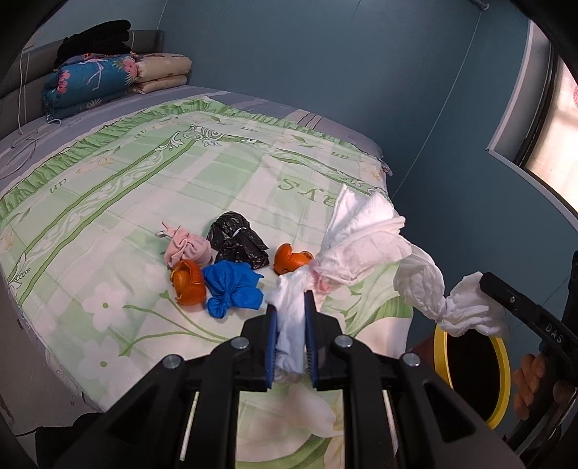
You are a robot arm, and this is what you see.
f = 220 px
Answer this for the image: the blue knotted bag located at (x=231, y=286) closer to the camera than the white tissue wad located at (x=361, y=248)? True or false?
False
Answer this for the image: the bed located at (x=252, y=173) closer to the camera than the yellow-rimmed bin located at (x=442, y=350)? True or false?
False
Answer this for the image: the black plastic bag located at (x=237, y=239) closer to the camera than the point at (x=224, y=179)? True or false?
True
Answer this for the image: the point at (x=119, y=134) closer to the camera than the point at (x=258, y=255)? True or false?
False
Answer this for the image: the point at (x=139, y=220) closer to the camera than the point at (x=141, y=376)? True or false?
False
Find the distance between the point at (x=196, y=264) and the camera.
0.29 metres
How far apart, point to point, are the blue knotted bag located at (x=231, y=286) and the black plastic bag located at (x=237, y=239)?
0.09 metres
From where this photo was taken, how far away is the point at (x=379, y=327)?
0.32 metres
